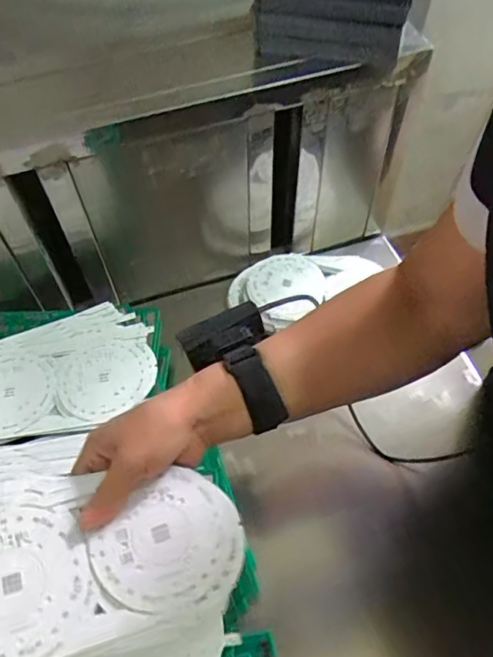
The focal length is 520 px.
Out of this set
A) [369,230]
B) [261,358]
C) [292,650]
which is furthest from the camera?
[292,650]

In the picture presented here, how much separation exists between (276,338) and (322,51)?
321 millimetres

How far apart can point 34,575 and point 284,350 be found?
230 mm

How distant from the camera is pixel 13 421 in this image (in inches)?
20.53

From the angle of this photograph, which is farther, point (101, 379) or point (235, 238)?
point (235, 238)

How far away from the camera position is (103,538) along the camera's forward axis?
35.6 centimetres

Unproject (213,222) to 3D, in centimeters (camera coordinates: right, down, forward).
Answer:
(-4.3, -13.7, 68.0)

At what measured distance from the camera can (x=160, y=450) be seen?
14.64 inches

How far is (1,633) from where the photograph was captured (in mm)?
316

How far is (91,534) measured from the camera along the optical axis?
356mm

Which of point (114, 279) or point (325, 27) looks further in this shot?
point (114, 279)

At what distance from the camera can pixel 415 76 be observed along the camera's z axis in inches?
22.45

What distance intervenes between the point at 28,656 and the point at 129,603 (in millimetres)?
66

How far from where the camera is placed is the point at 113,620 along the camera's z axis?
12.99 inches

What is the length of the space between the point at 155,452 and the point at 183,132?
1.114 ft

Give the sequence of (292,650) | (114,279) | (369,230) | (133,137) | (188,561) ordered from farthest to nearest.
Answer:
1. (292,650)
2. (369,230)
3. (114,279)
4. (133,137)
5. (188,561)

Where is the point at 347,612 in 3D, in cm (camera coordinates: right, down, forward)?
(18.8, 52.9, 97.9)

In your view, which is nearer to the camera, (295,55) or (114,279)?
(295,55)

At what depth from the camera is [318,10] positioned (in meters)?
0.525

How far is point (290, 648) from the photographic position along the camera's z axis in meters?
0.949

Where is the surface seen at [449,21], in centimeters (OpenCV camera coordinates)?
(38.9, -59.1, 104.3)

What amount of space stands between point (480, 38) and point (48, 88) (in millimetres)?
943

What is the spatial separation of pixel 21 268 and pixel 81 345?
5.41 inches
